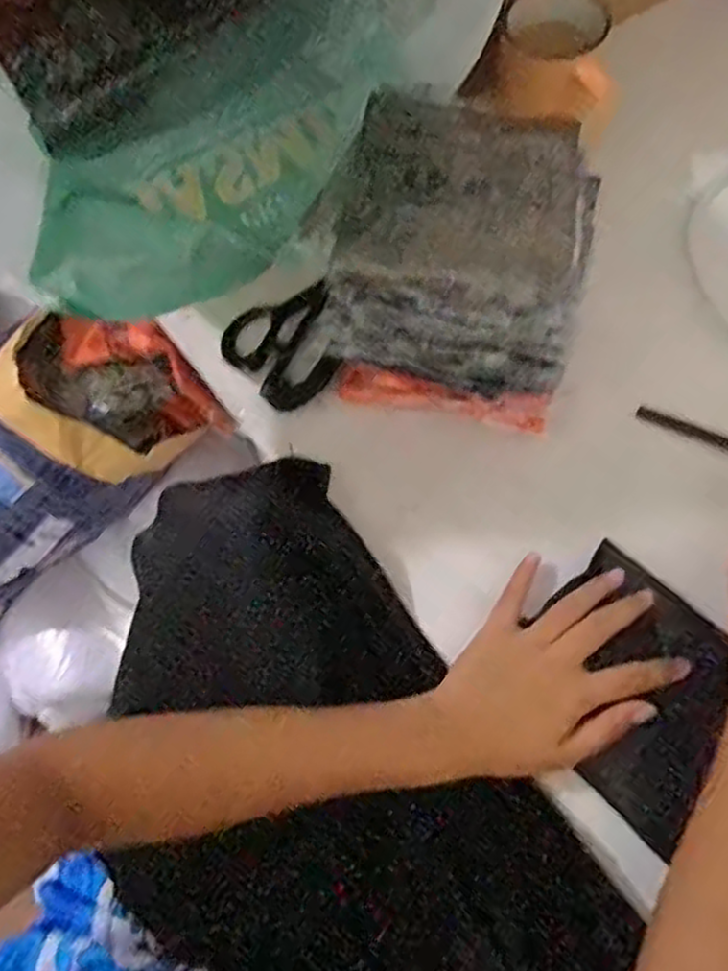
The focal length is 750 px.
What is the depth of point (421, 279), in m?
0.423
